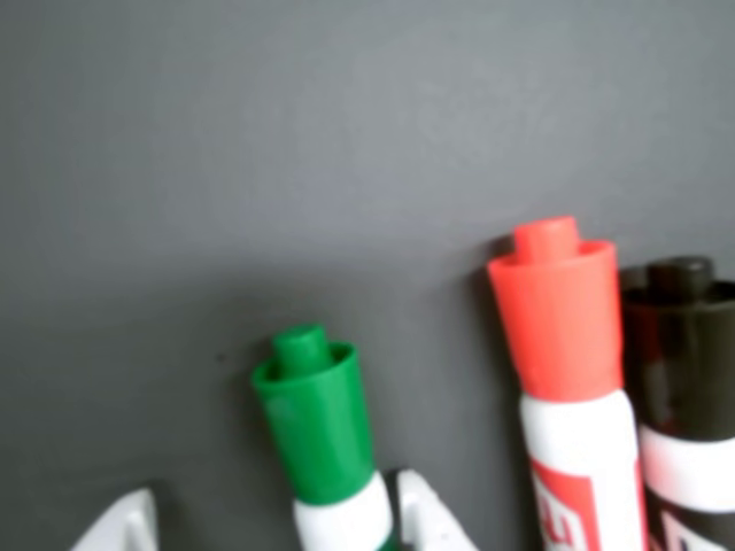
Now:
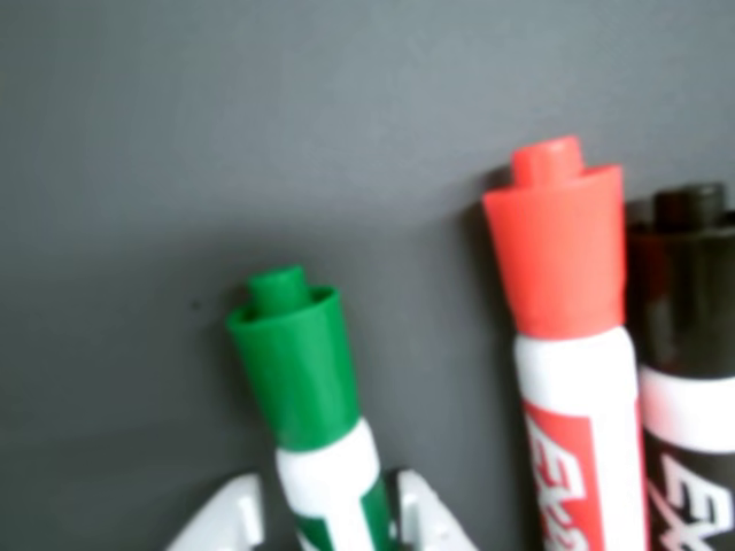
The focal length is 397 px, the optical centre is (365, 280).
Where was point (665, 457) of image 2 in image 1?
[665, 514]
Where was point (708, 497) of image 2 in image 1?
[696, 550]
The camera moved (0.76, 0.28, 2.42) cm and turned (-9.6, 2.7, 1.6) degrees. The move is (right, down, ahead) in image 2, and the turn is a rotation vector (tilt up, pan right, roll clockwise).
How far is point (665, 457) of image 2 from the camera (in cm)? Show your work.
Same point in image 1: (665, 514)
Lens distortion: small
With the camera's turn undone = (665, 514) rotated by (9.6, -2.7, -1.6) degrees = (621, 419)
Disparity in x = 621 - 665 = -44 px
Pixels from centre = 621 - 365 = 256 px
Depth = (focal length * move right - pixels from centre * move ahead) / disparity = (397 * 0.76 - 256 * 2.42) / (-44) = (301.72 - 619.52) / (-44) = -317.8 / (-44) = 7.2 cm
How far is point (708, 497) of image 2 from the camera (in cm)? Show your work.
Same point in image 1: (696, 550)
Lens distortion: too large to triangulate
Depth by eye: about 6.4 cm
